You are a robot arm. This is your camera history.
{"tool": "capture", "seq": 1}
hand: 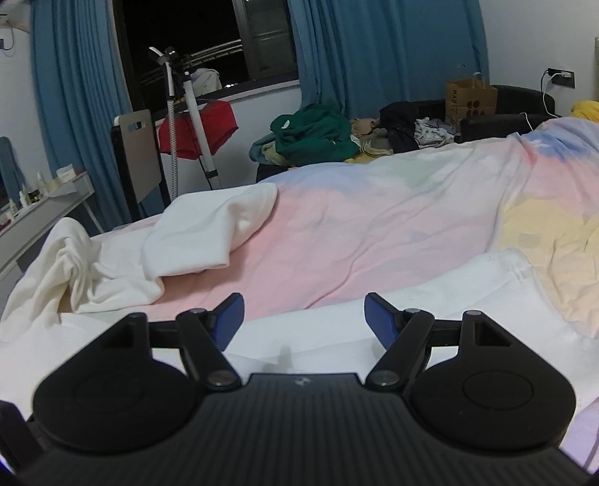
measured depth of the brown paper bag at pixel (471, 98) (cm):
126.2
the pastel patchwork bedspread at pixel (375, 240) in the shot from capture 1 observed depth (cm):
36.9
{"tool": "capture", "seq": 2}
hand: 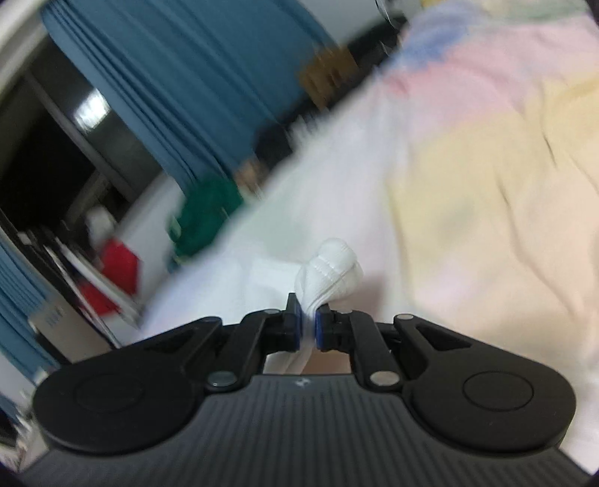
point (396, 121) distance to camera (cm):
35.6
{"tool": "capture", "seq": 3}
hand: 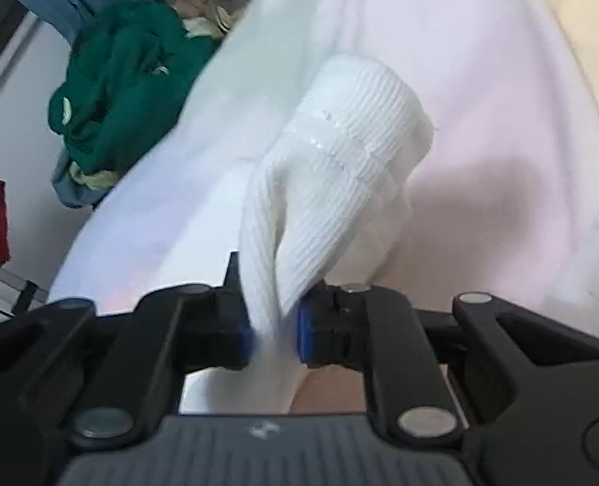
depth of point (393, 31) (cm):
29.7
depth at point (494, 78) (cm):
22.6
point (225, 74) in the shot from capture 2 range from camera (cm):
133.8
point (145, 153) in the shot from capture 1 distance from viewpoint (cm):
100.9
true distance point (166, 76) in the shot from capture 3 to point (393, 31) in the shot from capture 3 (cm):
79.9
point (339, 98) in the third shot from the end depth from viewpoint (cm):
146.4
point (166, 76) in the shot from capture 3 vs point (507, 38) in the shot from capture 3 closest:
point (507, 38) in the shot from capture 3
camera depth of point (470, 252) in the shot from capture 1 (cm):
30.9
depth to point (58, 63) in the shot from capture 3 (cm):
138.5
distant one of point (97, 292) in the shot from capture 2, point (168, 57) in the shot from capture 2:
point (168, 57) in the shot from capture 2
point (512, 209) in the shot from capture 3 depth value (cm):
19.6
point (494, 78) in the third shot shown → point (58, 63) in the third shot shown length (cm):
144.3
